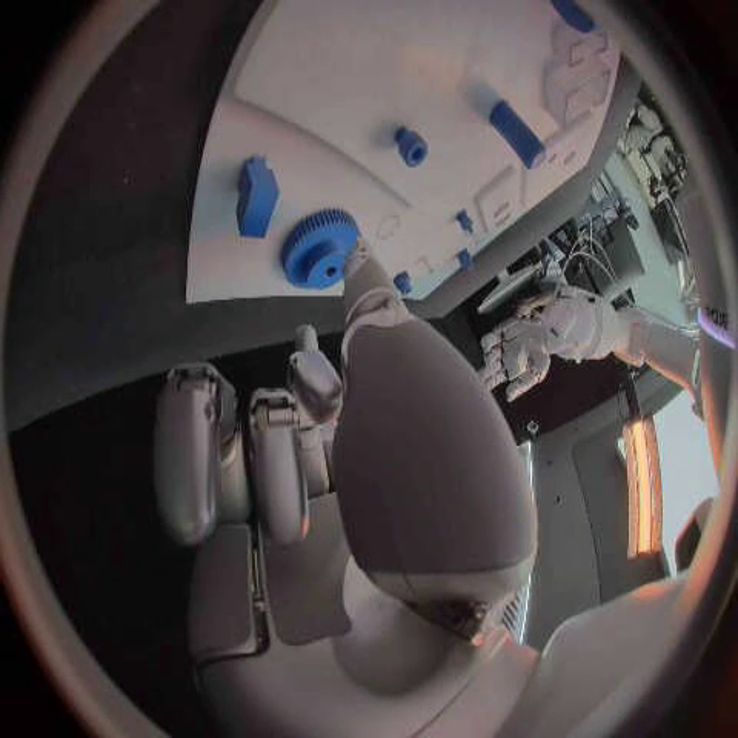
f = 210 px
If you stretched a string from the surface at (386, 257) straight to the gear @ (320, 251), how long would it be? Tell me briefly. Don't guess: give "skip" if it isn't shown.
Somewhere around 4.3 inches.
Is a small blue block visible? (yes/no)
yes
